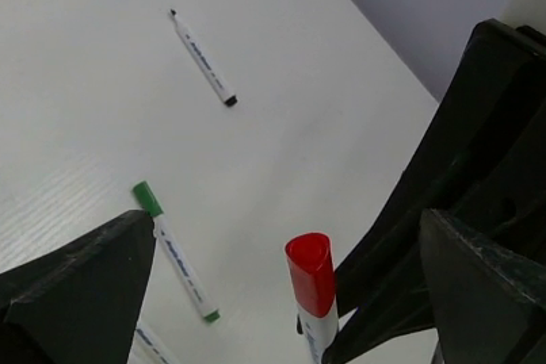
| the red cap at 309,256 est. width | 0.01 m |
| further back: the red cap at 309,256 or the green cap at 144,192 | the green cap |
